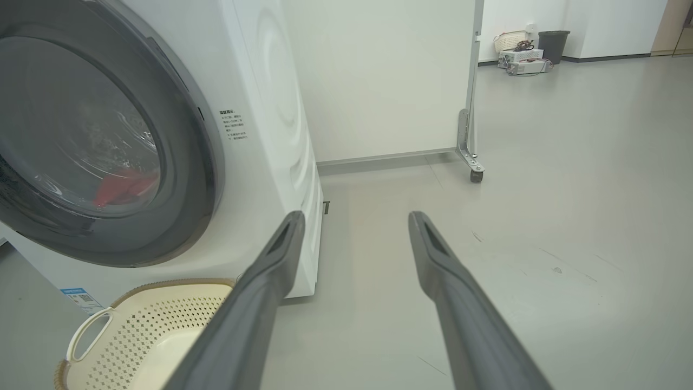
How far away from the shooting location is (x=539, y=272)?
0.58 m

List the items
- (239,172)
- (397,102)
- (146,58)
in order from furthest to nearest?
(397,102) → (239,172) → (146,58)

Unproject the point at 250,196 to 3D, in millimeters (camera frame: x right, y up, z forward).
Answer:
(-147, -6, 414)

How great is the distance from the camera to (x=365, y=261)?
66.0 cm

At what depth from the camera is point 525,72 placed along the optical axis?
6.635 feet

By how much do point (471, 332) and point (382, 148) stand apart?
94.3 centimetres

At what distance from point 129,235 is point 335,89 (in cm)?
66.3

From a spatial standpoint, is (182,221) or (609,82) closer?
(182,221)

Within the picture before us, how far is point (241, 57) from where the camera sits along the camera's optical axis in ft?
1.05

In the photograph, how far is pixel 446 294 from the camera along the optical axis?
7.4 centimetres

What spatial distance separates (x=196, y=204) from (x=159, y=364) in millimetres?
362

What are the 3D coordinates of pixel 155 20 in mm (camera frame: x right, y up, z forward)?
(-206, 187, 282)

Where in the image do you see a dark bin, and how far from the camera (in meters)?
(551,45), 2.095 meters

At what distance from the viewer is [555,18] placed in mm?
2145

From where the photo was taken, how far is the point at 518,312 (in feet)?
1.68

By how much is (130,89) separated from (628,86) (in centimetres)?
233.1

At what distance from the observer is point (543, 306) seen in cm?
51.5

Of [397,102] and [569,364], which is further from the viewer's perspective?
[397,102]
